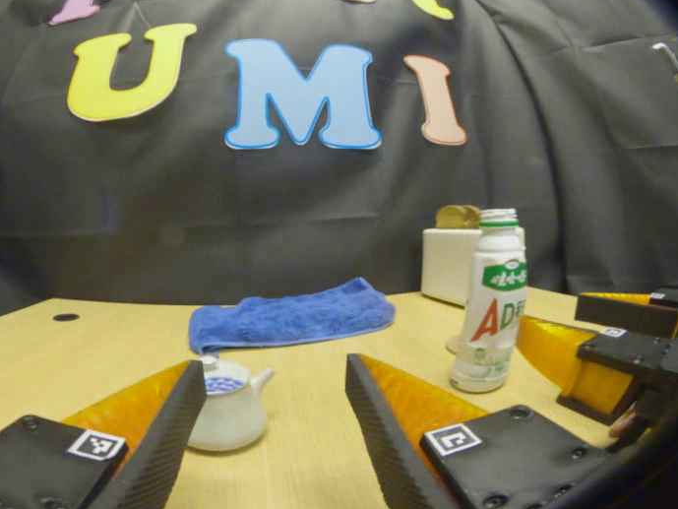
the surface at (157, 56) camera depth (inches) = 20.9
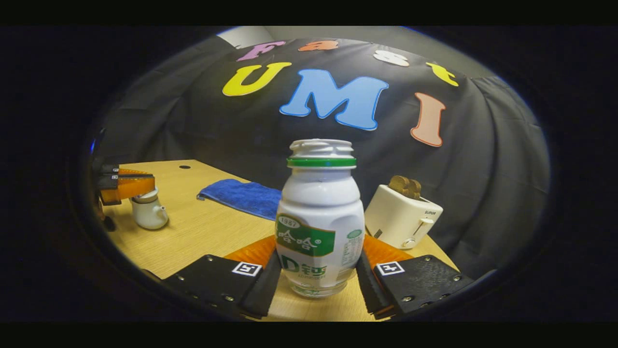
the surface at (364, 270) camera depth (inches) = 3.1
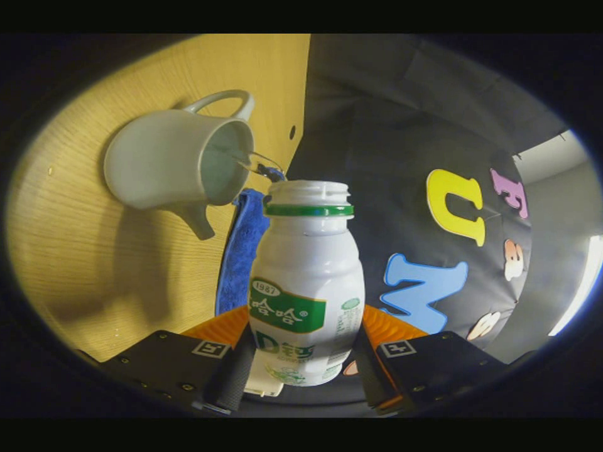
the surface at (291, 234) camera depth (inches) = 3.2
